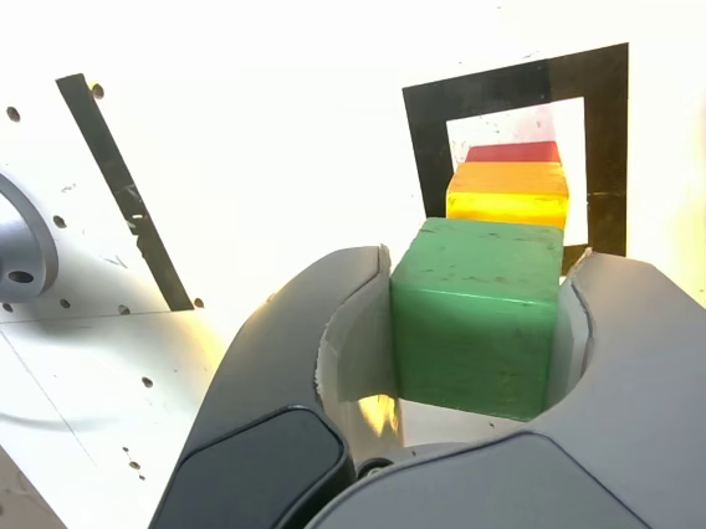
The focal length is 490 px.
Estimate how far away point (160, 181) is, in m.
0.283
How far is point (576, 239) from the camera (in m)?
0.245
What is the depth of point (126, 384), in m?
0.386
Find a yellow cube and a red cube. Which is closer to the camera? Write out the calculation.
Yellow cube: pixel (508, 194), depth: about 15.9 cm
Red cube: pixel (513, 154), depth: about 20.9 cm
Depths: 15.9 < 20.9
Answer: yellow cube
